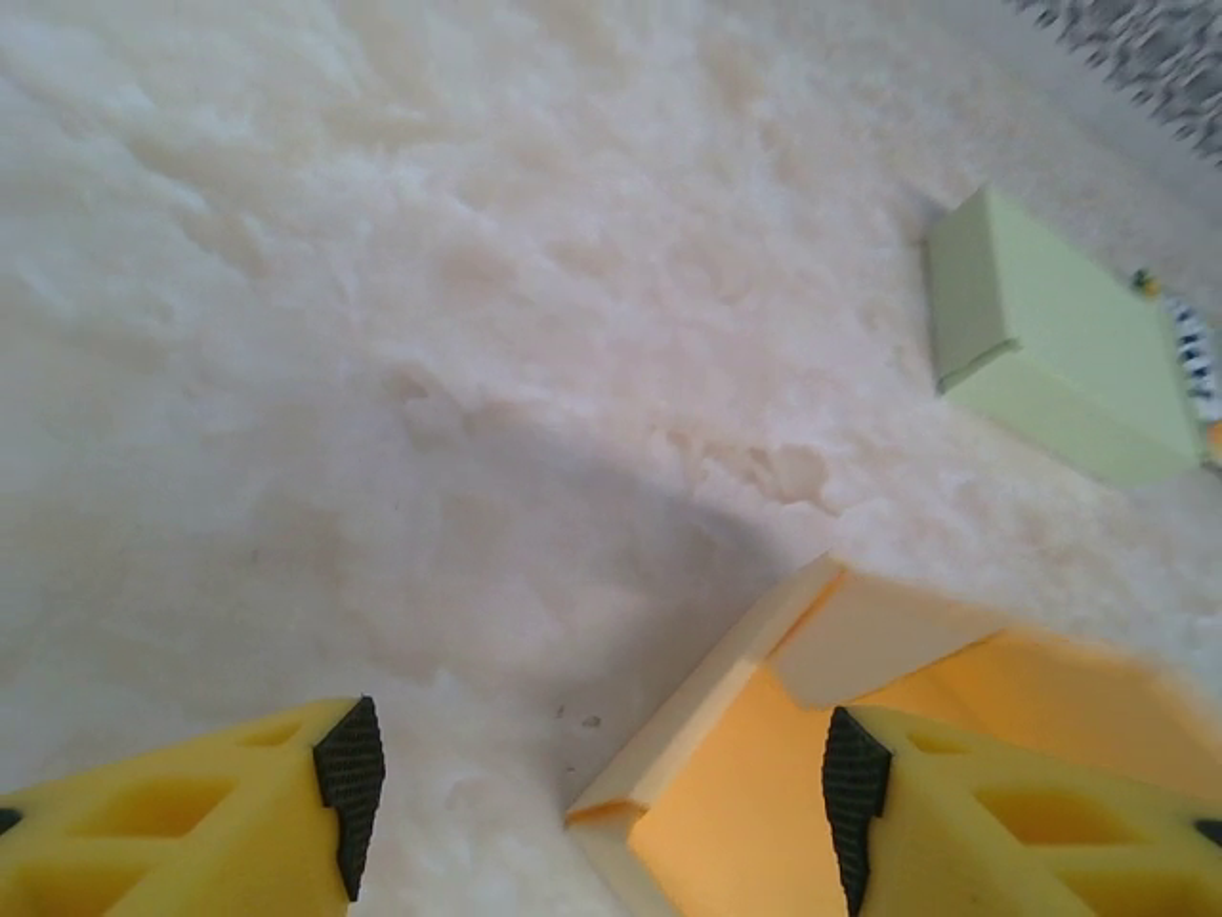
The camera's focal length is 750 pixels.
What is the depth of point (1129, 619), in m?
0.365
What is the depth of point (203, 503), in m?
0.182
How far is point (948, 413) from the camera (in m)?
0.355
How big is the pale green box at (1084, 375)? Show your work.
True span ≈ 16.9 cm
Endpoints: (929, 264), (1202, 460)
Apparent span = sqrt((1202 - 929)^2 + (460 - 264)^2) = 336 px
